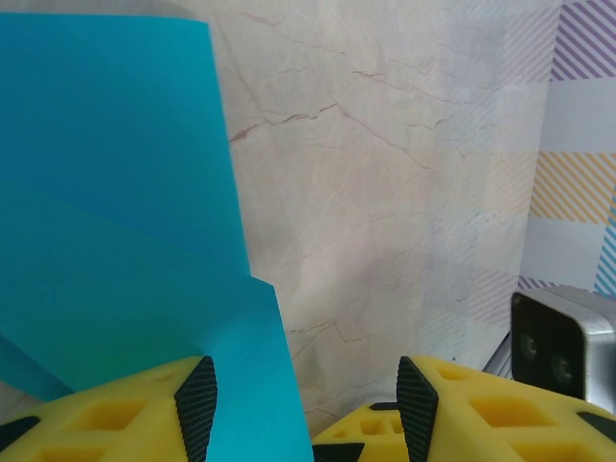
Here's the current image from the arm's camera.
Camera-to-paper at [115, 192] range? Roughly 8.4 cm from the viewpoint.
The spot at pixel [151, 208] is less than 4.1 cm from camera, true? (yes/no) No.
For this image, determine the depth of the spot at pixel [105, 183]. Depth: 8.2 cm.
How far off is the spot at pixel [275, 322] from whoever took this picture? Depth: 11.4 cm.
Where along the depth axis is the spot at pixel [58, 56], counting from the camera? It's about 6.9 cm away.
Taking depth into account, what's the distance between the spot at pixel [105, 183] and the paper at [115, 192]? I get 0.3 cm.
